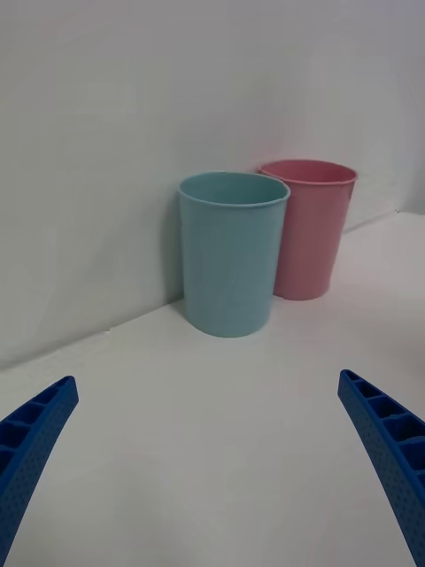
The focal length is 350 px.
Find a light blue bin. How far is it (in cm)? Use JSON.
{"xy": [230, 239], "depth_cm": 46.5}
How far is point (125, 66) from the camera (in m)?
0.425
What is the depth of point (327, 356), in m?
0.526
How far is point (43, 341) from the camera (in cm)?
51.4
